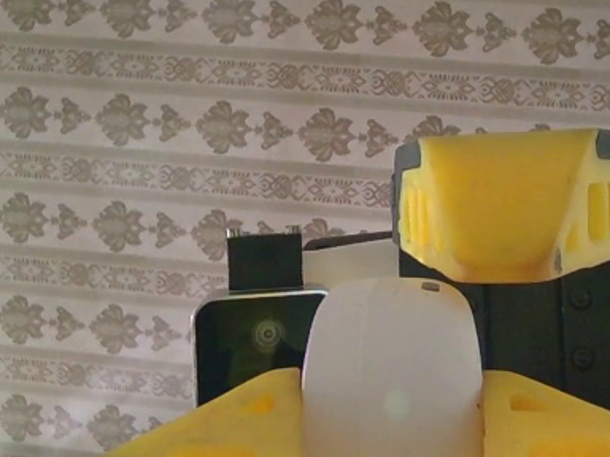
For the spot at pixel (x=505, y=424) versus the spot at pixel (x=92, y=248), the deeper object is the spot at pixel (x=92, y=248).
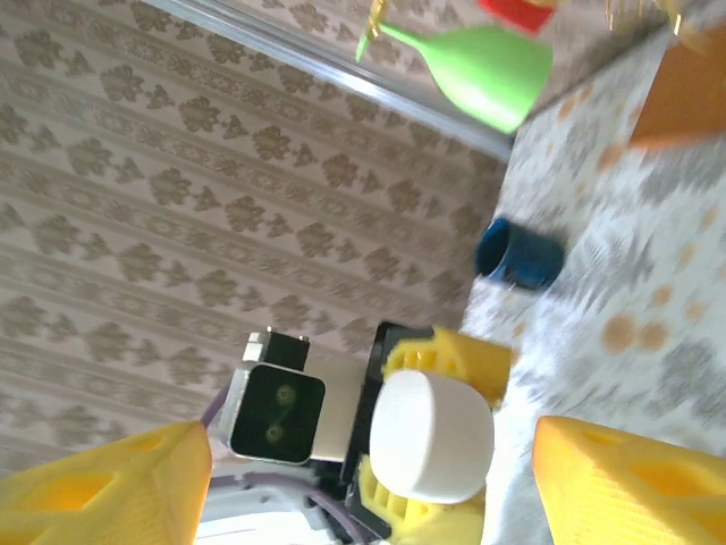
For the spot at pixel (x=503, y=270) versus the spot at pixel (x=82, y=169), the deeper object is the spot at pixel (x=82, y=169).
